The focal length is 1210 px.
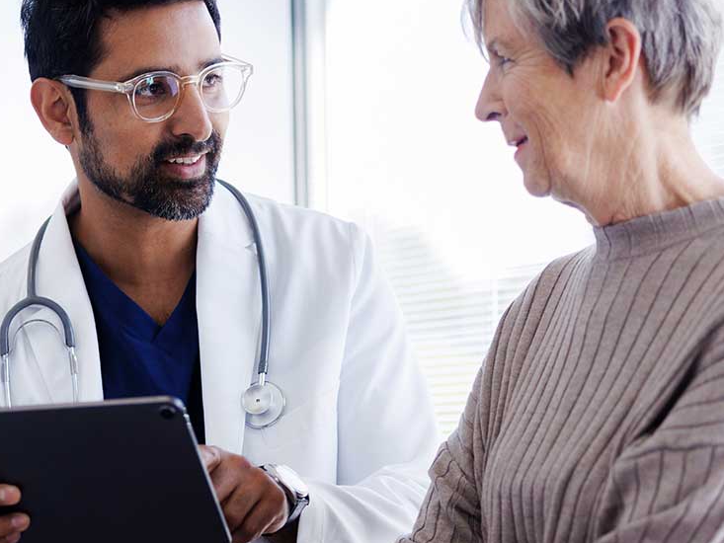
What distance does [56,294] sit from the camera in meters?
1.57

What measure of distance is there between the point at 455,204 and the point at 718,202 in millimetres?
1034

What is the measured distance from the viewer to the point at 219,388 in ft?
4.97

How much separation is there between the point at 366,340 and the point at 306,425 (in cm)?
15

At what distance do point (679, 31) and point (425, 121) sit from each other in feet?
3.58

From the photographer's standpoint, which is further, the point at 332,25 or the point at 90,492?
the point at 332,25

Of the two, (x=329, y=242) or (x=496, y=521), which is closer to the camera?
(x=496, y=521)

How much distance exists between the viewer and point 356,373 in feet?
5.21

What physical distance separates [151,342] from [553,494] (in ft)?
2.31

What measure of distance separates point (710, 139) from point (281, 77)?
97 centimetres

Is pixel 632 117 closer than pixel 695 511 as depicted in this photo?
No

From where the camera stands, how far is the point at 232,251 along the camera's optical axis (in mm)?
1635

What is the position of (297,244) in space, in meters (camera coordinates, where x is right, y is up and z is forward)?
(-0.09, 0.04, 1.66)

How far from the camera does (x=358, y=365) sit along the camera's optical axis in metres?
1.59

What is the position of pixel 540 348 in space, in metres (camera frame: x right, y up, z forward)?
(0.17, -0.07, 1.20)

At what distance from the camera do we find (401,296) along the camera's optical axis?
2206 millimetres

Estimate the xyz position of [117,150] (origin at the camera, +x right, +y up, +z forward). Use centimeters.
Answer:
(-33, 16, 159)

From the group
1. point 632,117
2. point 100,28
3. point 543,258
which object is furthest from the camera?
point 543,258

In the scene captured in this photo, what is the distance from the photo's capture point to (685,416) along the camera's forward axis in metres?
0.93

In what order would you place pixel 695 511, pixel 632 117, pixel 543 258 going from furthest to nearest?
pixel 543 258 > pixel 632 117 > pixel 695 511

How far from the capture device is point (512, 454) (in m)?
1.14

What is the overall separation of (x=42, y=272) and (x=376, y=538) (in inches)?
22.5

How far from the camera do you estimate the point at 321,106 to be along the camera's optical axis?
7.95 ft
